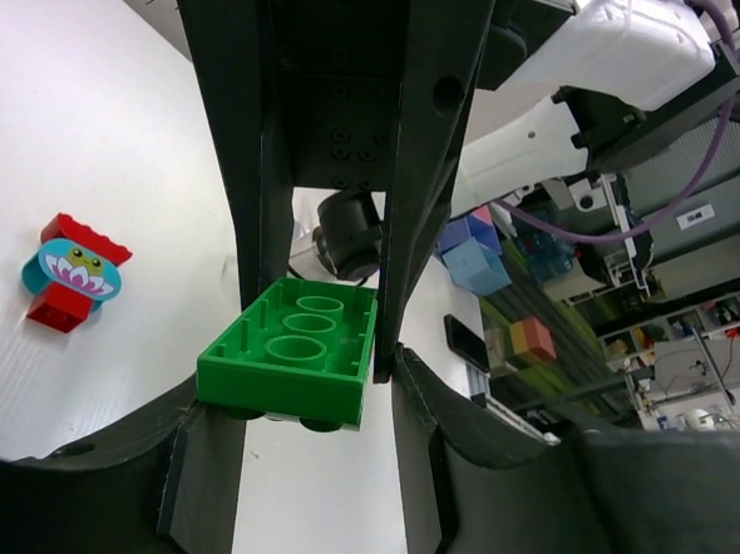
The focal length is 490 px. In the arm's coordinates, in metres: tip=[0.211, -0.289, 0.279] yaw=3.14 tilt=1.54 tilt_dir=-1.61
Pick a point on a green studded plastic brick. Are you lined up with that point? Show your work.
Green studded plastic brick: at (292, 359)
Spot straight below the gripper: (6, 516)
Error right in the picture ≈ -0.035 m, after correcting for the viewing angle (in raw pixels, the point is right of the landing spot)
Error up in the picture ≈ -0.026 m, after correcting for the viewing angle (in raw pixels, the point is above the landing spot)
Picture right, in the arm's axes = (cos(yaw), sin(yaw)) = (cos(3.14), sin(3.14)) = (-1.000, 0.002)
Picture up, in the arm's axes = (-sin(yaw), cos(yaw)) = (-0.002, -1.000)
Move = error right · picture right + error up · picture up = -0.035 · (-1.000, 0.002) + (-0.026) · (-0.002, -1.000) = (0.035, 0.026) m
Target = tip + move = (0.211, -0.289) + (0.035, 0.026) = (0.246, -0.263) m
Distance to move = √(0.035² + 0.026²) = 0.044 m
Lined up (within 0.02 m)? 0.044 ≥ 0.02, so no
